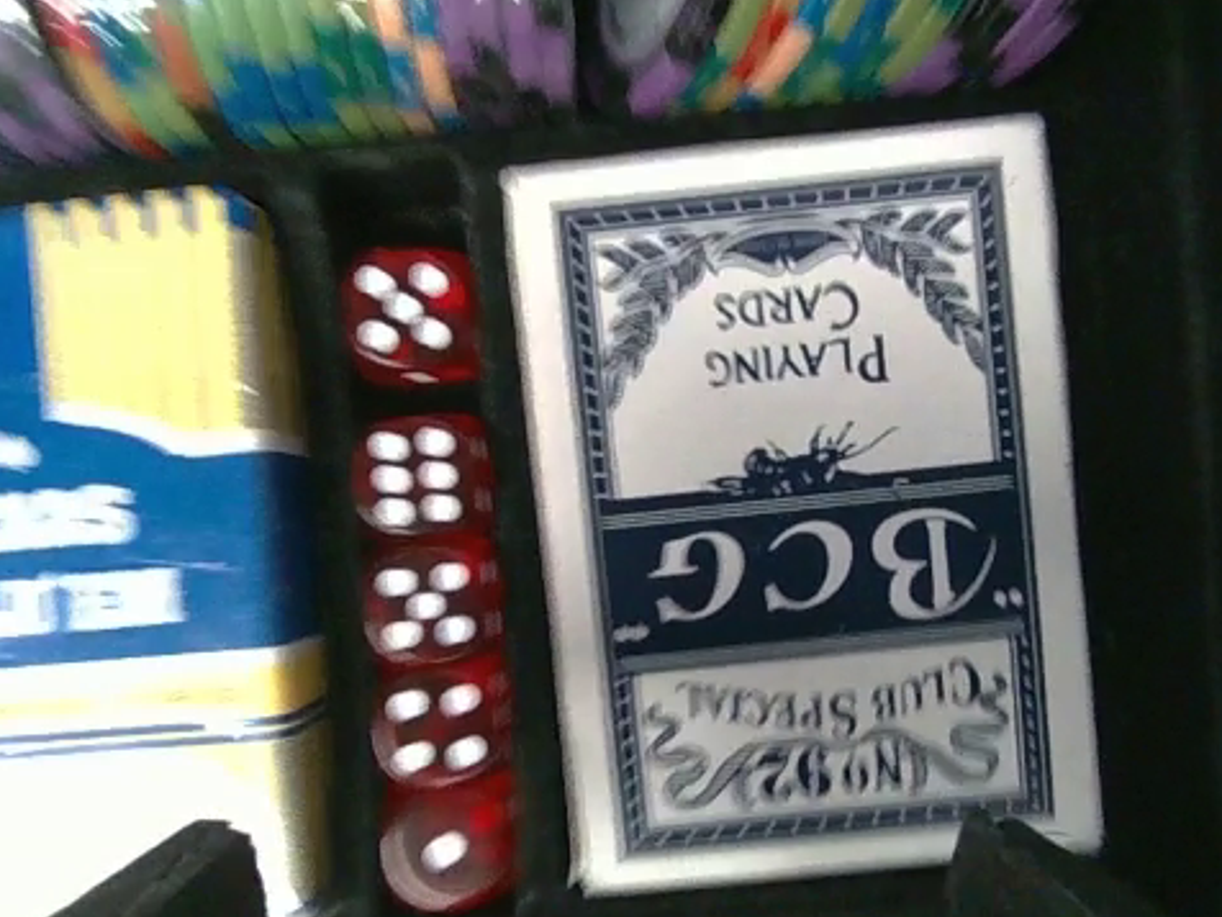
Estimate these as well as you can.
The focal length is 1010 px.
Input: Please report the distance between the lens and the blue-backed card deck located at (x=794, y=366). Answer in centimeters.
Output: About 11.7 cm
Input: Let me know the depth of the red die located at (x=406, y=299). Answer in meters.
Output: About 0.129 m
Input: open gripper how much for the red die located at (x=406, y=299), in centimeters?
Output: About 1.7 cm
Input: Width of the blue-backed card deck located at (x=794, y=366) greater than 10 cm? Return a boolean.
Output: False
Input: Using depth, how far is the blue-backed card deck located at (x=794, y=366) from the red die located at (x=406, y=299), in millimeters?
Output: About 50 mm
